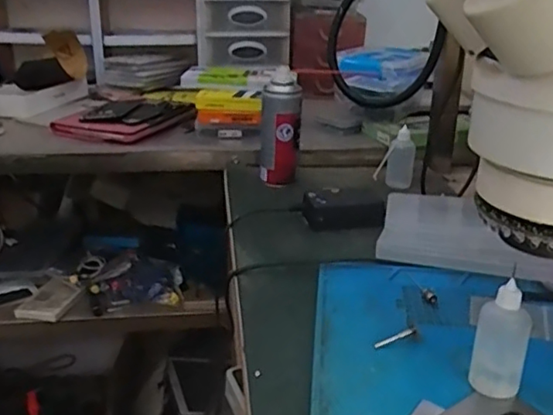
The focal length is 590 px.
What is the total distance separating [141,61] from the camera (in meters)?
1.027

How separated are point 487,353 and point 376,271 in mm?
171

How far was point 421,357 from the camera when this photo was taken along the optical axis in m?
0.450

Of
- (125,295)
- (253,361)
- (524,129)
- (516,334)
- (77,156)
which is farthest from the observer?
(125,295)

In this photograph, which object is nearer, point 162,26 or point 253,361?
point 253,361

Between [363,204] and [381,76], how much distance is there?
0.878ft

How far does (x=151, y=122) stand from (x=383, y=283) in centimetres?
45.4

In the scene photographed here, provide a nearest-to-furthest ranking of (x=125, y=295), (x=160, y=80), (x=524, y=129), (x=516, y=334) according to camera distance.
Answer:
(x=524, y=129), (x=516, y=334), (x=125, y=295), (x=160, y=80)

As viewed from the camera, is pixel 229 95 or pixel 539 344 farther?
pixel 229 95

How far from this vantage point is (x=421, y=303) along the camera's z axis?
0.517 metres

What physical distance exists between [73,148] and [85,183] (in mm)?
312

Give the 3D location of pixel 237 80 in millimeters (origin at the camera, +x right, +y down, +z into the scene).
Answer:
(-56, -184, 854)

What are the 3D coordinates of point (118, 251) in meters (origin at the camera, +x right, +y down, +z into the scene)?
(-0.271, 0.075, 1.016)

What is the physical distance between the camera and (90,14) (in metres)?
0.961

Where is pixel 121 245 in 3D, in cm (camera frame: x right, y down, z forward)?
(-26.7, 6.5, 102.3)

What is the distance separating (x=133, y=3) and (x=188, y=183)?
323mm

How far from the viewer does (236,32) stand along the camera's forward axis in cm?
97.5

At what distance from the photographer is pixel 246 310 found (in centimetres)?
50.6

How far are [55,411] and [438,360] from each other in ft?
3.280

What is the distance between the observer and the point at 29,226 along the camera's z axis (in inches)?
43.15

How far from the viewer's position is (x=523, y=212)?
31.3 cm

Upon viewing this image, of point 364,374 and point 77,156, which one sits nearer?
point 364,374

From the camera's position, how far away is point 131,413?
3.741 ft
